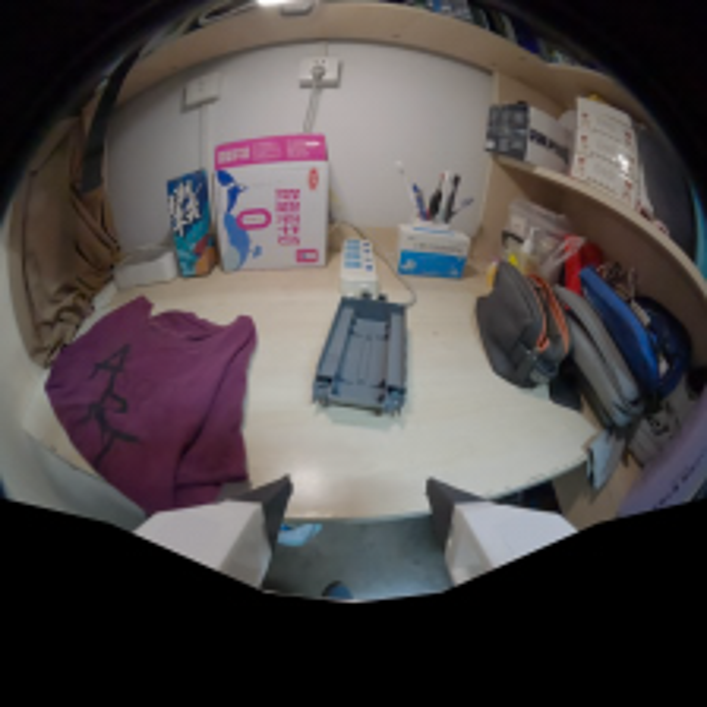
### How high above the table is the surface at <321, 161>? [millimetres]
224

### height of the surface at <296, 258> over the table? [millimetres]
27

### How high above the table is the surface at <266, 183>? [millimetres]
185

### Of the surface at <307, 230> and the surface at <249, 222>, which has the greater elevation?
surface at <249, 222>

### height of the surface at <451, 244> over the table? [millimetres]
82

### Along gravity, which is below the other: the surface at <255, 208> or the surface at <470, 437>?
surface at <470, 437>

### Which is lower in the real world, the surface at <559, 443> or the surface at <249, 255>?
surface at <559, 443>

